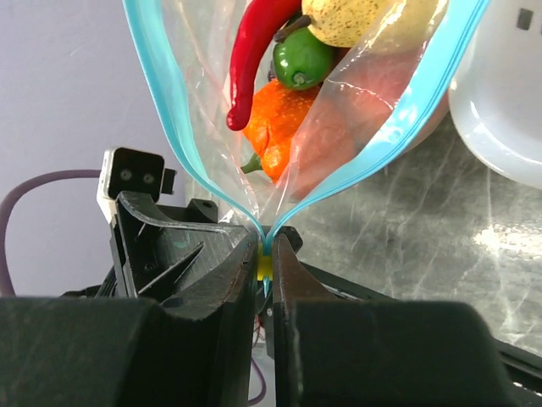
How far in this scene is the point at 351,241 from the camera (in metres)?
0.319

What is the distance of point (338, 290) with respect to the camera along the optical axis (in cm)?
34.4

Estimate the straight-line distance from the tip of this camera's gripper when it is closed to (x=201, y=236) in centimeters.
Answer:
4.6

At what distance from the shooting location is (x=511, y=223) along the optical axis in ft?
0.673

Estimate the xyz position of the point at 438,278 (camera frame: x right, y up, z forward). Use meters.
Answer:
(0.121, -0.058, 0.250)

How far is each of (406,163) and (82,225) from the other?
59.2 cm

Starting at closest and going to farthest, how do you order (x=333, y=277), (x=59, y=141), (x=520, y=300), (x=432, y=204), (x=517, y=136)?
(x=517, y=136) < (x=520, y=300) < (x=432, y=204) < (x=333, y=277) < (x=59, y=141)

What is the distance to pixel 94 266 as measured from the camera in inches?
24.98

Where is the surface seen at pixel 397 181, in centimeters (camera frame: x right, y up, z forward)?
(9.8, 1.7, 27.0)

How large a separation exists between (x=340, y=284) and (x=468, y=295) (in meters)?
0.129

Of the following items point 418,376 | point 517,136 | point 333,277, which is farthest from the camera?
point 333,277

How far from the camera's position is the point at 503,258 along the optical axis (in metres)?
0.211

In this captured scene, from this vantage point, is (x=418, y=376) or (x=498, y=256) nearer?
(x=418, y=376)

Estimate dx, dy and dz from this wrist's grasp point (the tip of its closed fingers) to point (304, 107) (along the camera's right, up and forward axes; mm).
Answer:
(21, 73, 43)

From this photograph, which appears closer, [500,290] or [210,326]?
[210,326]

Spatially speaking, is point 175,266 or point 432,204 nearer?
point 175,266

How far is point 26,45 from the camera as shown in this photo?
0.552 meters

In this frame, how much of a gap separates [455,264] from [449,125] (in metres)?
0.099

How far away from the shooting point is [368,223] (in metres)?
0.300

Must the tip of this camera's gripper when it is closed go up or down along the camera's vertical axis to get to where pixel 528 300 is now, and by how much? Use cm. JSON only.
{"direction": "down", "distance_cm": 4.2}

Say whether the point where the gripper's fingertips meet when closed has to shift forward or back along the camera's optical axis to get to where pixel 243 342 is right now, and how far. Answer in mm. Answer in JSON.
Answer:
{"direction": "back", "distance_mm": 76}

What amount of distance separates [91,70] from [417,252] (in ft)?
2.080

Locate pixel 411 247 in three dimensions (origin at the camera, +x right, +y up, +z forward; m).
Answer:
(0.107, -0.036, 0.266)

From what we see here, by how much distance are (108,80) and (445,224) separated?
63.2 centimetres

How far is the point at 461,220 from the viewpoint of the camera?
231 millimetres

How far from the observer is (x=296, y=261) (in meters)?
0.110

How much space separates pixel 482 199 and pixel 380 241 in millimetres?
93
